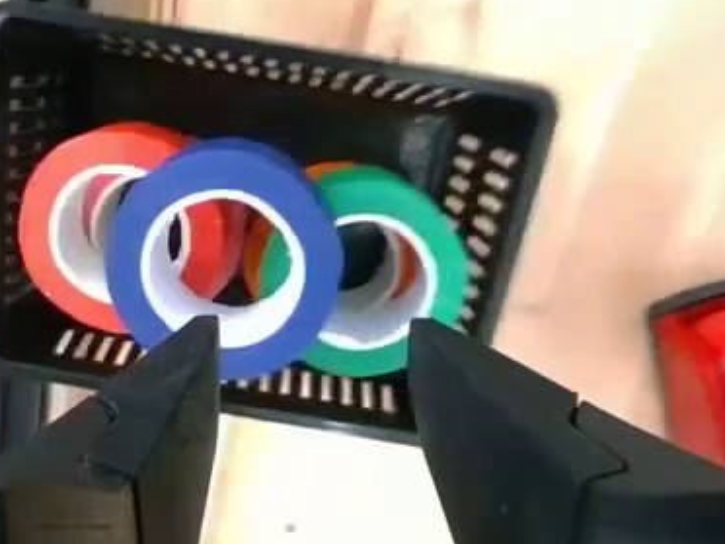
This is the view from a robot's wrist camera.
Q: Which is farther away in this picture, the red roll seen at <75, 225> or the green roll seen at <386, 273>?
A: The green roll.
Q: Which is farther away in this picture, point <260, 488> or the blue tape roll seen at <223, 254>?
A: Point <260, 488>.
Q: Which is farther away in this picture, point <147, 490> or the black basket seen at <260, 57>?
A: The black basket seen at <260, 57>.
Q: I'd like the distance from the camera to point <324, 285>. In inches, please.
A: 6.3 inches.
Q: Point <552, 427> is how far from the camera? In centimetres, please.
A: 7.2 centimetres.
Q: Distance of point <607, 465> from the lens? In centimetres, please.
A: 6.6 centimetres.
